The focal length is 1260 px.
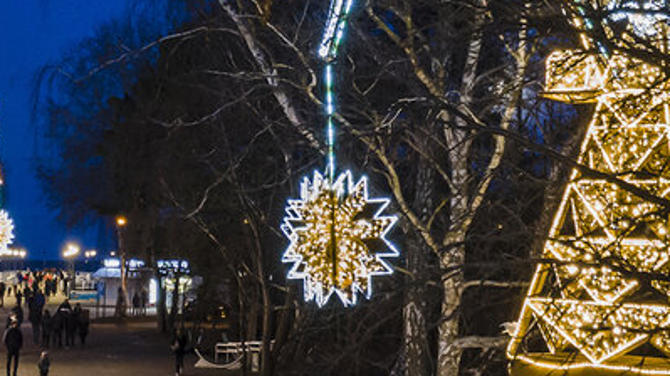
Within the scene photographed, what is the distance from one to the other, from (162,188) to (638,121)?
105 feet

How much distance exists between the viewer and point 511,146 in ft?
41.9

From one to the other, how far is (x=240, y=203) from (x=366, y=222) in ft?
61.0

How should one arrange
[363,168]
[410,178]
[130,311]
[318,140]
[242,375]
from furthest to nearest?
[130,311], [242,375], [410,178], [363,168], [318,140]

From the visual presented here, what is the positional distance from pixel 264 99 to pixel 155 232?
67.1ft

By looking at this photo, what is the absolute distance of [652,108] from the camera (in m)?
7.23

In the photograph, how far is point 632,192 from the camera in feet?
18.0

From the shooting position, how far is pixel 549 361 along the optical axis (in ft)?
32.9

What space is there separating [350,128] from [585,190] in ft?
11.3

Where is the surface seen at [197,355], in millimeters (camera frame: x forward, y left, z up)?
(42261, 4617, -5594)

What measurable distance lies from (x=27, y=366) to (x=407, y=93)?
20.4 m

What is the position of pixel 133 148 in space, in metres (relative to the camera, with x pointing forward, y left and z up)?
(43.76, 7.04, 1.38)

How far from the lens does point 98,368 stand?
36.8 meters

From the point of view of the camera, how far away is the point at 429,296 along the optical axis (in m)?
17.4

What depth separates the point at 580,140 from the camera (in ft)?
34.8

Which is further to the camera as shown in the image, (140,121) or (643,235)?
(140,121)

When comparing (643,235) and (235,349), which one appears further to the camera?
(235,349)

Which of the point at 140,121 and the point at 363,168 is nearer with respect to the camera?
the point at 363,168

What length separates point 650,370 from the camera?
949 centimetres

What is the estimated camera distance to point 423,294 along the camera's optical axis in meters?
16.0

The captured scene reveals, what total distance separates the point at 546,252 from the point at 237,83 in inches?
701

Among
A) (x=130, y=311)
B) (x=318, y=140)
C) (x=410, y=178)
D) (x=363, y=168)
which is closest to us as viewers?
(x=318, y=140)

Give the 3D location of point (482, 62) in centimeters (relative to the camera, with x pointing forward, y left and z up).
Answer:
(2280, -260, 223)
